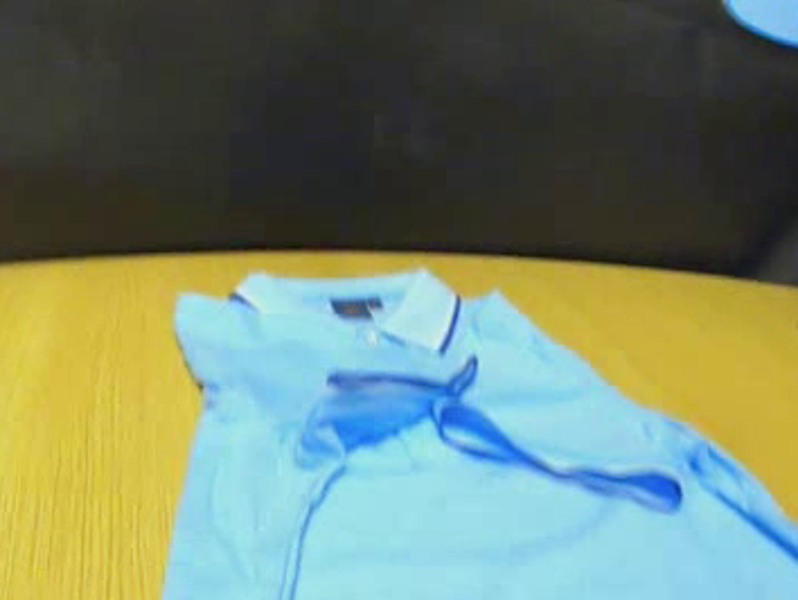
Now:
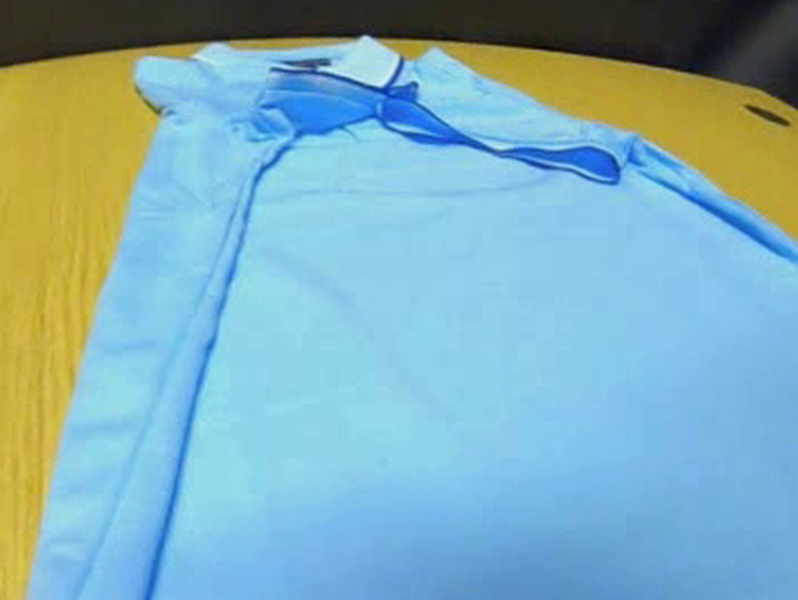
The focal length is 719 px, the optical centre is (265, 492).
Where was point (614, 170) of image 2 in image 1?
[674, 493]
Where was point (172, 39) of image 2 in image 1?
[216, 247]
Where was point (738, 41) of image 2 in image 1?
[794, 228]
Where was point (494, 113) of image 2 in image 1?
[553, 403]
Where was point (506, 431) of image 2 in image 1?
out of view
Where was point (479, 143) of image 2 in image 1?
[538, 460]
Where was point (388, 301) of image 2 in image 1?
out of view
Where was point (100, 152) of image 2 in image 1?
[135, 445]
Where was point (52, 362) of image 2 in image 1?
out of view
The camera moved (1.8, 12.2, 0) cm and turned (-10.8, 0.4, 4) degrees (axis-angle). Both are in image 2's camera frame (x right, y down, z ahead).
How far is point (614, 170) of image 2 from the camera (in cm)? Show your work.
Same point in image 1: (674, 493)
Lens distortion: too large to triangulate
Estimated depth ≈ 32.1 cm
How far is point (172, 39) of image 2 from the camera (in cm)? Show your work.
Same point in image 1: (216, 247)
Lens distortion: too large to triangulate
Estimated depth ≈ 51.2 cm
